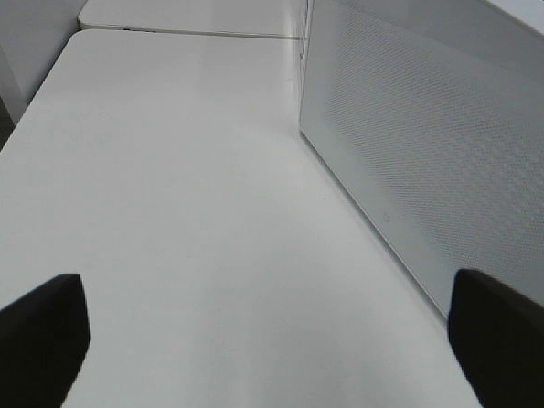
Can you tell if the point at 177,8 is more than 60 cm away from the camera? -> yep
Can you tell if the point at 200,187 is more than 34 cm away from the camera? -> yep
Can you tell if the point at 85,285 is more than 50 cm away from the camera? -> nope
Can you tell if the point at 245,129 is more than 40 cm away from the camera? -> yep
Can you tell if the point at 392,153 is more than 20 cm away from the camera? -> yep
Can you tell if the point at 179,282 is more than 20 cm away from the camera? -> yep
